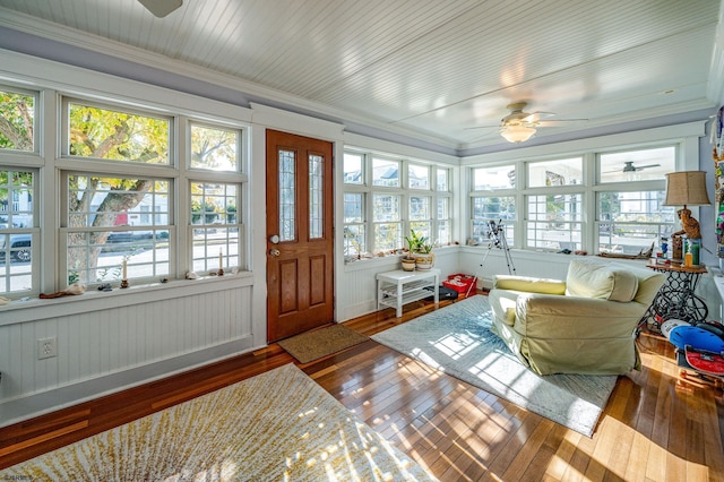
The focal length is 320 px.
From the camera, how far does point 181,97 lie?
271cm

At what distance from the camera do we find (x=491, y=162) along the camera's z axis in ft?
17.6

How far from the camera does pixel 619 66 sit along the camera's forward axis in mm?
2725

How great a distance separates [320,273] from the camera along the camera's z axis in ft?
12.6

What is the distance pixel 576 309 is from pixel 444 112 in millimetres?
2675

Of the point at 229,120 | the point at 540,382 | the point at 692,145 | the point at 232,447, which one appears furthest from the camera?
the point at 692,145

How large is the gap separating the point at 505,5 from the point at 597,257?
11.9 ft

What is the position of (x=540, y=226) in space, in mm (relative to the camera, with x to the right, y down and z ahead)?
(2742, -218, 4965)

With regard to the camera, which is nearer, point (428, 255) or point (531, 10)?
point (531, 10)

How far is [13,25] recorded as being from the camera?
80.1 inches

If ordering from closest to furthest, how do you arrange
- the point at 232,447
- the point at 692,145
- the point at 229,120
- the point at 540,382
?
the point at 232,447
the point at 540,382
the point at 229,120
the point at 692,145

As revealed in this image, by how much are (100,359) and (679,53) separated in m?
5.02

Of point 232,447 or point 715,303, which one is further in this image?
point 715,303

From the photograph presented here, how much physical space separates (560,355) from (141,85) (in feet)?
13.0

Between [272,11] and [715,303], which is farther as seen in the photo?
[715,303]

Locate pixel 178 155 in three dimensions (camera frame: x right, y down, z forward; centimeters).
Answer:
(-158, -74, 278)

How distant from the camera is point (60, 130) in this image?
229 cm

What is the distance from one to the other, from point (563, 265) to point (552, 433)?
10.5ft

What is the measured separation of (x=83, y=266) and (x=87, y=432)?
1168 millimetres

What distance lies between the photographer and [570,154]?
14.8 ft

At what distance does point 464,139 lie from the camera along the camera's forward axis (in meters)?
5.35

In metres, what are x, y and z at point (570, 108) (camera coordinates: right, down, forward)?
(2.44, -1.56, 3.78)

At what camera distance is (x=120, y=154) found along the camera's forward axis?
256 cm
